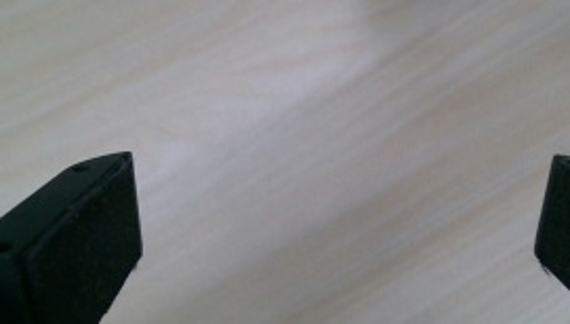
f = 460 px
| 3D distance between pixel (11, 89) and pixel (476, 200) | 0.251 m |
| deeper object, pixel (476, 200) vs pixel (93, 43) | pixel (93, 43) |
| greater camera distance (pixel (461, 47), pixel (169, 320)) | pixel (461, 47) |
| spatial distance pixel (461, 47) to pixel (444, 228) | 0.101 m |
| Euclidean pixel (169, 320)–pixel (259, 127) | 0.104 m |
| depth reading for pixel (259, 127) | 0.239 m |
| lens-to-pixel (11, 89) distance | 0.254 m |
